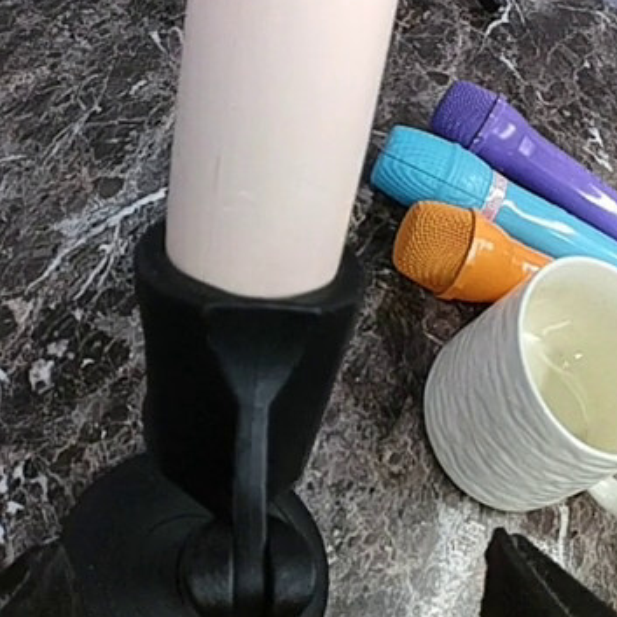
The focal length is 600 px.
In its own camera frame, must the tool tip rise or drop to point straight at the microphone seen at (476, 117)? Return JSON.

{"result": "up"}

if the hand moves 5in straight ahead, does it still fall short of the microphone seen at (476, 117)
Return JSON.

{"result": true}

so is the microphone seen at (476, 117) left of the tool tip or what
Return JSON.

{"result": false}

